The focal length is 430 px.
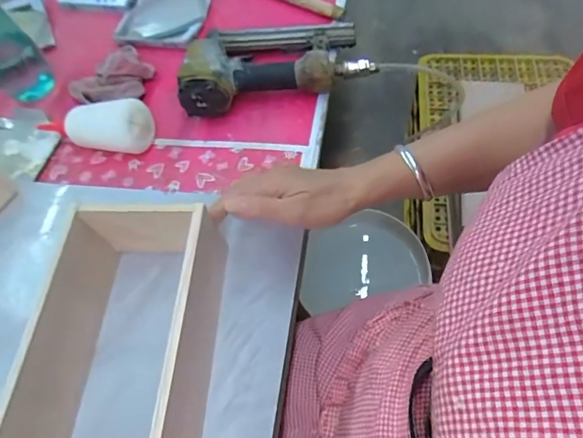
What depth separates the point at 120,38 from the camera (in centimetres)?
68.9

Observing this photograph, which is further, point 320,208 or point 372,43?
point 372,43

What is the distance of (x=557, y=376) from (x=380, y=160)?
267 mm

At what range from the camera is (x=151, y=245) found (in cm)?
46.5

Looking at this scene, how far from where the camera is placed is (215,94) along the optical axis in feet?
1.796

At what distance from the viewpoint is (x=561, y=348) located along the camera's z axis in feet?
0.560

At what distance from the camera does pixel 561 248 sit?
0.180m

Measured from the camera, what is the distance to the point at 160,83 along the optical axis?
64.7 centimetres

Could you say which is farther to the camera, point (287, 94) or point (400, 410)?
point (287, 94)

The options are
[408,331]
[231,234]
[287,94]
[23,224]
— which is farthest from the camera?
[287,94]

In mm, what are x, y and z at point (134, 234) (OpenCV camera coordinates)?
(-156, 16, 450)

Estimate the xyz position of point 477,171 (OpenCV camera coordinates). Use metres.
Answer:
(0.172, -0.044, 0.386)

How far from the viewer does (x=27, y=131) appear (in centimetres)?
62.1

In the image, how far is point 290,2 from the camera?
27.03 inches

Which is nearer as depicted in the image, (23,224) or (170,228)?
(170,228)

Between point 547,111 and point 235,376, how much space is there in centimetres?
37.1

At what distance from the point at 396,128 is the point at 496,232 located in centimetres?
129.8

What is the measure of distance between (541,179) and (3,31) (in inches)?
27.31

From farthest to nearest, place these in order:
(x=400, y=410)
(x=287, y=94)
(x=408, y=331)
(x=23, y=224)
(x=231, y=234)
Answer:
1. (x=287, y=94)
2. (x=23, y=224)
3. (x=231, y=234)
4. (x=408, y=331)
5. (x=400, y=410)

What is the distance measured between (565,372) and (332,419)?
31.3 cm

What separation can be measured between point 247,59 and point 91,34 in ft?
0.992

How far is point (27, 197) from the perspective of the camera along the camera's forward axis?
0.534 metres

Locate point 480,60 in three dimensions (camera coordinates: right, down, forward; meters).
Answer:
(0.506, -0.422, 1.115)
